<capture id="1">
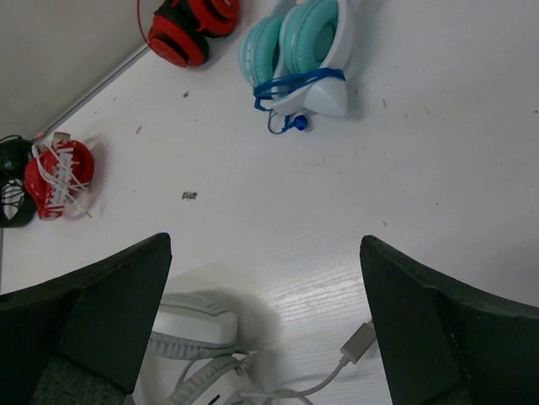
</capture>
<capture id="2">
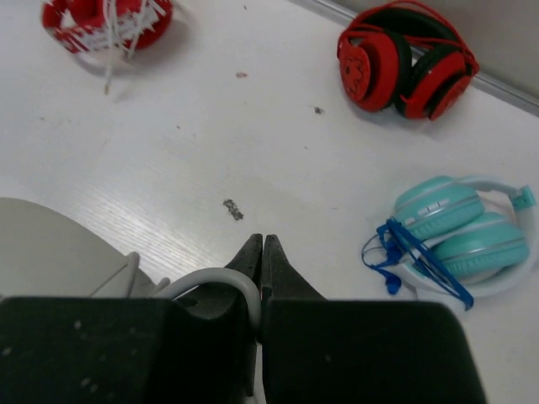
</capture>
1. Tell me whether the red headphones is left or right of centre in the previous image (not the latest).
left
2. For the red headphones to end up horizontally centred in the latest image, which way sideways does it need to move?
right
